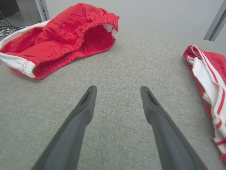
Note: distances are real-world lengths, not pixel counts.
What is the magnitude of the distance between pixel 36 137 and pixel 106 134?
0.269 feet

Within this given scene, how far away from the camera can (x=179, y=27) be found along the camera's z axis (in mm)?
583

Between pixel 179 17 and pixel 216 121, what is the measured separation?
62.8 centimetres

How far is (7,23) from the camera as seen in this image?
1.411 meters

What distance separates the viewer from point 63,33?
0.813ft

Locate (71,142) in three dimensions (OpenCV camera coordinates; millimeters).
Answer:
(-22, 31, 65)

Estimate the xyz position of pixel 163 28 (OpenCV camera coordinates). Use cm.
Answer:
(28.2, -31.4, 61.4)

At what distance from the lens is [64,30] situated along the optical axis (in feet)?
0.812

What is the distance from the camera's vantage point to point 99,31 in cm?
25.2

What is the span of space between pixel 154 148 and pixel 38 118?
148mm

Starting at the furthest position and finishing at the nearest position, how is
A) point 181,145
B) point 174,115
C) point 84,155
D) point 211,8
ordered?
point 211,8, point 174,115, point 84,155, point 181,145

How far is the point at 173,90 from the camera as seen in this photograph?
0.178 m

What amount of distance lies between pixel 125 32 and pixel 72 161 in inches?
13.49

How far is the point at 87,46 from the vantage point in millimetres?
247

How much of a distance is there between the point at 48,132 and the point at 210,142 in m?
0.195

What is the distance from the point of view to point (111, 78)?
0.647 ft

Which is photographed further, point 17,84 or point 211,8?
point 211,8

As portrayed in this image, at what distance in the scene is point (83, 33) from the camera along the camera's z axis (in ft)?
0.711

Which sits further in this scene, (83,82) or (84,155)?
(83,82)

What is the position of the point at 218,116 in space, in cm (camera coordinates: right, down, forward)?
(11.9, 3.6, 11.9)

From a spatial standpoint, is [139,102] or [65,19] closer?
[139,102]

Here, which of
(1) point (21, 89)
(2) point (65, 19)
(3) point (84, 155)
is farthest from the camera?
(2) point (65, 19)

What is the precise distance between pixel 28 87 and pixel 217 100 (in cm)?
27.1
